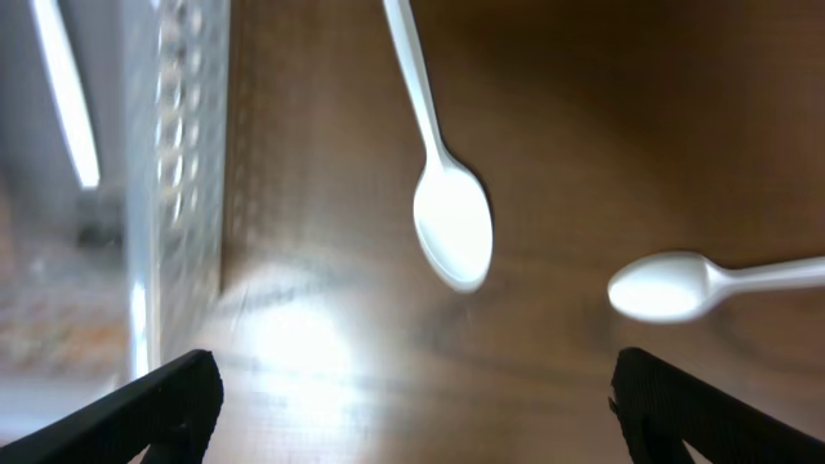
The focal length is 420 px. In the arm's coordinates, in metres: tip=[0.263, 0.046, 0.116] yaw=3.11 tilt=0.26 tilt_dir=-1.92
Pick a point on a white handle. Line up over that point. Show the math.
White handle: pixel (58, 58)
Going straight down, the gripper lands at: (389, 251)
Offset right in the image ≈ -0.151 m
Offset up in the image ≈ 0.092 m
Image right, in the arm's axes = (cos(yaw), sin(yaw)) = (cos(3.11), sin(3.11)) = (-1.000, 0.032)
Image up, in the arm's axes = (-sin(yaw), cos(yaw)) = (-0.032, -1.000)
Move = offset right × image right + offset up × image up = -0.151 × (-1.000, 0.032) + 0.092 × (-0.032, -1.000) = (0.148, -0.097) m
New position = tip + move = (0.263, 0.046) + (0.148, -0.097) = (0.411, -0.051) m
Distance to move = √(0.148² + (-0.097)²) = 0.177 m
Lined up before the move (within 0.02 m)? 0.177 ≥ 0.02, so no
